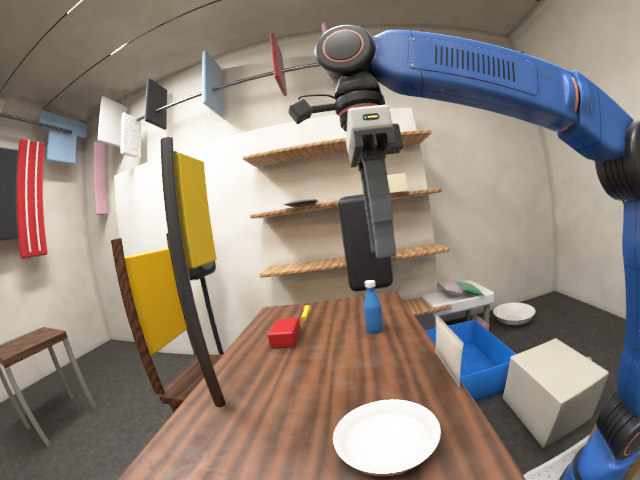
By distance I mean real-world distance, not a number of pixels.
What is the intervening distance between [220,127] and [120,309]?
248.6 cm

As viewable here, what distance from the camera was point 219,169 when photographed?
6.780ft

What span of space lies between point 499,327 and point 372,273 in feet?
5.01

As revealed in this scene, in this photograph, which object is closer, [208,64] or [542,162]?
[208,64]

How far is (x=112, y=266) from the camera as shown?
8.212 ft

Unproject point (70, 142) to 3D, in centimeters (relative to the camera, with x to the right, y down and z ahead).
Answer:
(-295.0, -115.3, 196.9)

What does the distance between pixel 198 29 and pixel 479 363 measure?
11.665ft

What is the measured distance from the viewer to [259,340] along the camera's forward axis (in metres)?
0.91

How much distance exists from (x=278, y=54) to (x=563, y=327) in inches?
131.87

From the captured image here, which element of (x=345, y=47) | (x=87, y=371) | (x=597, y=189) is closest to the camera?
(x=345, y=47)

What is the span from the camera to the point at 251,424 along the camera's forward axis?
454mm

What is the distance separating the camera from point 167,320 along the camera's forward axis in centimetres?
109.8

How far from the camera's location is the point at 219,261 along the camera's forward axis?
2.14 metres

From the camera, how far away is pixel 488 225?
2.16 metres

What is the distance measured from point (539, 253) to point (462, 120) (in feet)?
5.29

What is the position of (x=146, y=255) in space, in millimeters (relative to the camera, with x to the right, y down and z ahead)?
(-794, 71, 1028)

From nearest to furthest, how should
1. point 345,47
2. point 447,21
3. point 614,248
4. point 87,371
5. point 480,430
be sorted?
point 345,47 < point 480,430 < point 614,248 < point 87,371 < point 447,21

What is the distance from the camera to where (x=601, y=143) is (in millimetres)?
187

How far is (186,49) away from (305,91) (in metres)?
1.34

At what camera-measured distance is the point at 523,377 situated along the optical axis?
2.922 ft

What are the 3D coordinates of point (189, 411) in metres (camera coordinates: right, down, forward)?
(-0.316, 0.415, 0.491)

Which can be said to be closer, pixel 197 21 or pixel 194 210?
pixel 194 210
